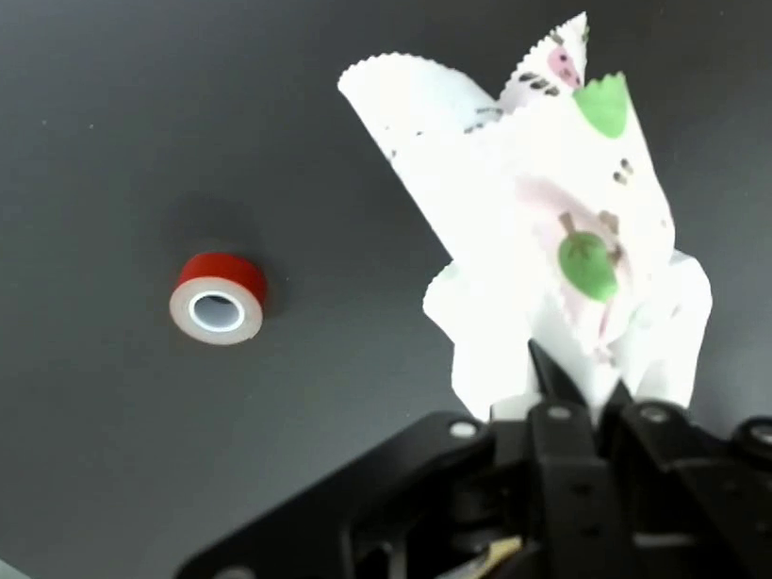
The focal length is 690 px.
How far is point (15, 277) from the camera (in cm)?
40.2
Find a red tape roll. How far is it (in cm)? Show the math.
Pixel: (216, 305)
Opposite edges: (173, 292), (262, 305)
Apparent size = sqrt((262 - 173)^2 + (305 - 292)^2) = 90 px
Real size ≈ 4.9 cm
Depth = focal length * real size / apparent size = 690 * 4.9 / 90 = 37.6 cm
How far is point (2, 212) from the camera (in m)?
0.374
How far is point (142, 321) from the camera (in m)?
0.429
